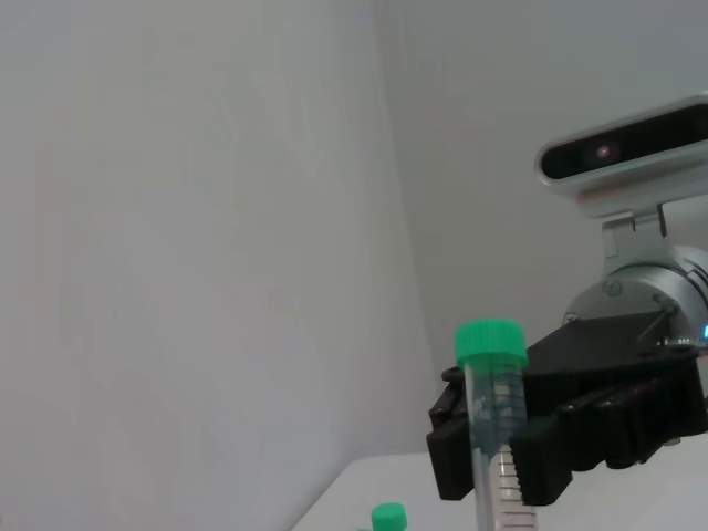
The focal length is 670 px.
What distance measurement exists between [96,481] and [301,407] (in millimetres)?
276

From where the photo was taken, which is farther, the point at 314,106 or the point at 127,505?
the point at 314,106

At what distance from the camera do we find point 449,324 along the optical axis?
1.033 meters

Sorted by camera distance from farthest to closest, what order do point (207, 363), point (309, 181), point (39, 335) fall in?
point (309, 181) > point (207, 363) > point (39, 335)

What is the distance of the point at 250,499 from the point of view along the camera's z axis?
1.854 feet

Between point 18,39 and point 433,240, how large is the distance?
71.3 centimetres

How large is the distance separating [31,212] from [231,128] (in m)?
0.248

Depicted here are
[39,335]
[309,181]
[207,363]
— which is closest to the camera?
[39,335]

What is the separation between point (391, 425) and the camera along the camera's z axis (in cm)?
88.7

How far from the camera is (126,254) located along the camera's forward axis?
0.460m

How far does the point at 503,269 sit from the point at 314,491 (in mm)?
474

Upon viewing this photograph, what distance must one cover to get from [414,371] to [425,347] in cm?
6.6

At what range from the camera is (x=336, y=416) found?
29.19 inches

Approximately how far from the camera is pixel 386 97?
3.335 ft

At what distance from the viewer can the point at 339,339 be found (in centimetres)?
77.1

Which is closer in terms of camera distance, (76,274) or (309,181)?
(76,274)

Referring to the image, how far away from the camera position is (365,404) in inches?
32.18

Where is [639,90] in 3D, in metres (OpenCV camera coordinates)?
(0.396, -0.241, 0.919)

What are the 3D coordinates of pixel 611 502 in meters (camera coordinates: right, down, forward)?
(0.229, 0.203, 0.589)

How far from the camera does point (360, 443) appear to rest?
79.1 cm

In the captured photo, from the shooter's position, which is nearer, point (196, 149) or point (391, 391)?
point (196, 149)

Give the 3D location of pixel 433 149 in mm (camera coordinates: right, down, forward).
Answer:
(129, -177, 1007)

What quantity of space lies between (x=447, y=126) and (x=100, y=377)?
27.76 inches
